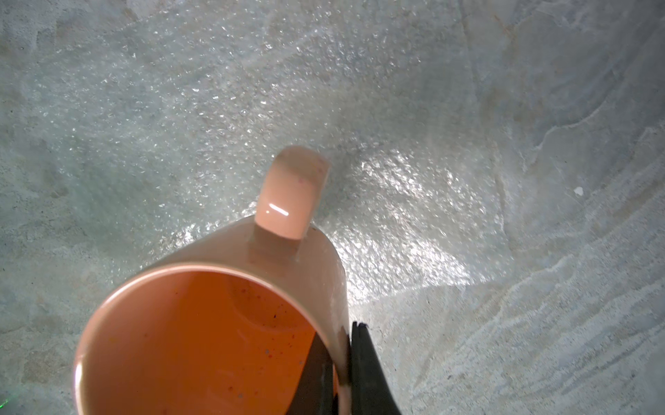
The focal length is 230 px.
Input: What's the depth to the bubble wrap near (396, 201)? (Unit: centimetres)
Output: around 22.8 centimeters
Input: For my depth test, please say which of the spot at pixel (303, 360) and the spot at pixel (191, 221) is the farther object.
Output: the spot at pixel (191, 221)
Input: Looking at this photo, what's the depth of the spot at pixel (523, 249)? (Unit: centimetres)
Output: around 23.2 centimeters
Input: Give me the range from the camera to the spot at pixel (143, 59). (Unit: centimetres)
Output: around 21.7 centimeters
Input: How much distance separates the camera from the spot at pixel (211, 19)? (Unit: centimetres)
Output: around 21.1 centimeters
Input: Give the depth of the spot at pixel (126, 110) relative to the camera. (Unit: centimetres)
Output: around 22.3 centimeters
Input: Please tell me the depth of the spot at pixel (242, 193) as seen from the camera. (Unit: centimetres)
Output: around 23.1 centimeters
